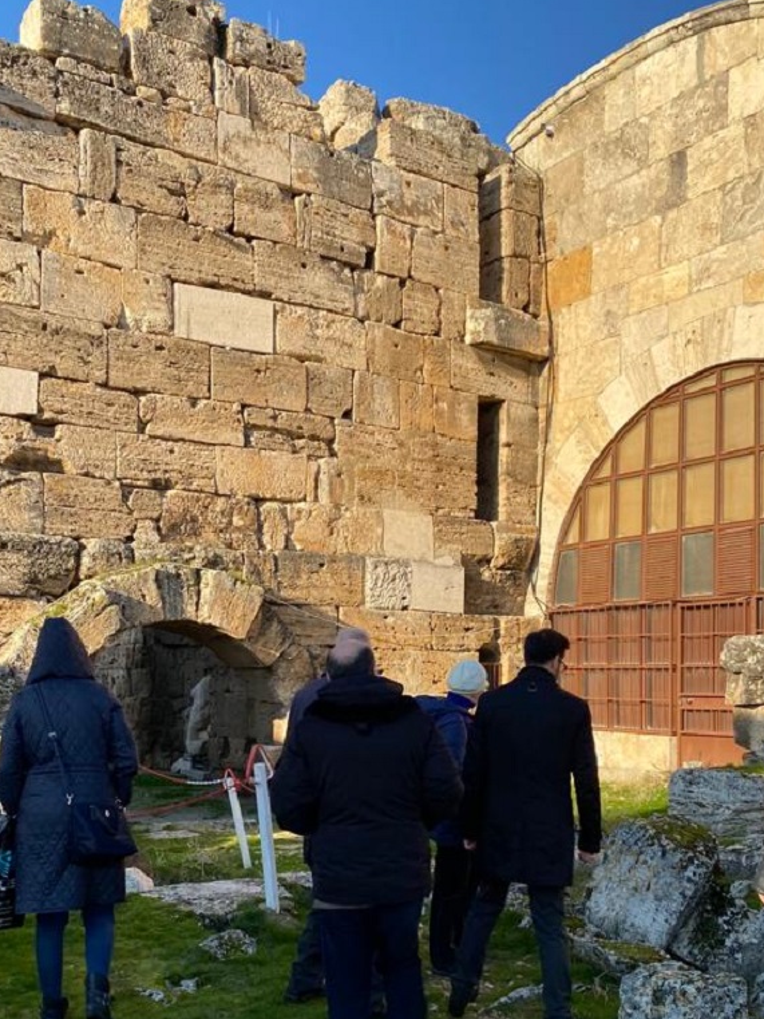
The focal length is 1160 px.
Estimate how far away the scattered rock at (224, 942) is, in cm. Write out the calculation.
Endpoints: (199, 947), (256, 939)
True size ≈ 28.0 cm
Size in the image = √((256 − 199)² + (947 − 939)²) = 58 px
Distance = focal length × true size ÷ size in the image = 1160 × 28.0 ÷ 58 = 560.0 cm
